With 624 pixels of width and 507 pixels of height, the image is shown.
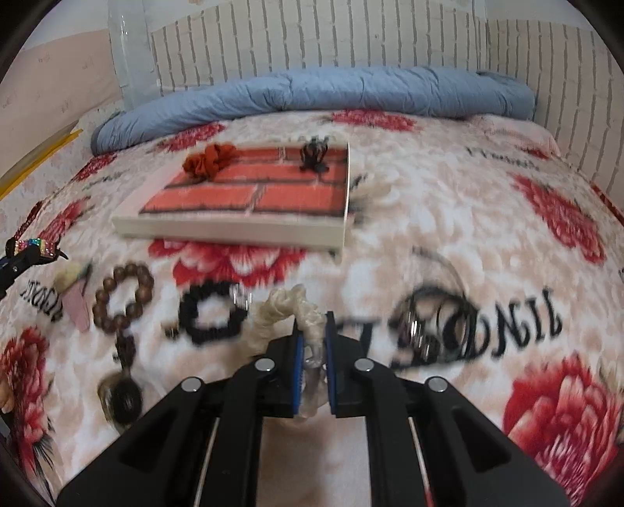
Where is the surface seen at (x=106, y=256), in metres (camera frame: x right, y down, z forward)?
(-0.300, 0.001, 0.253)

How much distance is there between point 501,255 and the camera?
21.3cm

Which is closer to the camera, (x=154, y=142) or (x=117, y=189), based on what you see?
(x=117, y=189)

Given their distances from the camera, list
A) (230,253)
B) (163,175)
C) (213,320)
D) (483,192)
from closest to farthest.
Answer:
(213,320)
(230,253)
(483,192)
(163,175)

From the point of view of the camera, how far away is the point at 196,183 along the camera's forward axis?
0.36 metres

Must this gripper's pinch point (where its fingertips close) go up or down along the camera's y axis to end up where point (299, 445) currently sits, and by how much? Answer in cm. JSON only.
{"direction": "down", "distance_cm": 7.9}

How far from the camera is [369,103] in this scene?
67.2 centimetres

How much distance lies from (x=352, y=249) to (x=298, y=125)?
485 mm

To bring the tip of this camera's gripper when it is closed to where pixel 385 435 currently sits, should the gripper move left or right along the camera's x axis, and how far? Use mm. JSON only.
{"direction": "right", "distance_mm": 17}

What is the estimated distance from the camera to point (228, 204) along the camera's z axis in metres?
0.31

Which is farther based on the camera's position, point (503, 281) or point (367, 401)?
point (503, 281)

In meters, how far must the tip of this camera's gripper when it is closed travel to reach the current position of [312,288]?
0.08

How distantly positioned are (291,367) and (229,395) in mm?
25

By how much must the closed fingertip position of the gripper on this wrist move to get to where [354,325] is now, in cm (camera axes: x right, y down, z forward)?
(3.1, 1.7, 4.9)

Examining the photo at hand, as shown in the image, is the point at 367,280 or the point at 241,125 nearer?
the point at 367,280

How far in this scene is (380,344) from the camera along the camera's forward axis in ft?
0.54

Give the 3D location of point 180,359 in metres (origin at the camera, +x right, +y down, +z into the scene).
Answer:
(-0.105, 0.083, 0.158)

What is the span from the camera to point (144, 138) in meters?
0.73

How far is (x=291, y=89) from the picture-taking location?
0.67 m

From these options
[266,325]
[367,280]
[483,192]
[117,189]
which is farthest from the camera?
[117,189]

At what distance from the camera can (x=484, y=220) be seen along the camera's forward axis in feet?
0.84

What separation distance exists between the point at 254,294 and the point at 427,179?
299 millimetres

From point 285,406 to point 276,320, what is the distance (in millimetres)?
60

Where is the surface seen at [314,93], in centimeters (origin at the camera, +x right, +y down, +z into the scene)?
(0.6, -54.2, 66.8)

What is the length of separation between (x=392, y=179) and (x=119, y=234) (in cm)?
42.4

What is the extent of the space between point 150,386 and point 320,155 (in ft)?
1.23

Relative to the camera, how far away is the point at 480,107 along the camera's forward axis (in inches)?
22.75
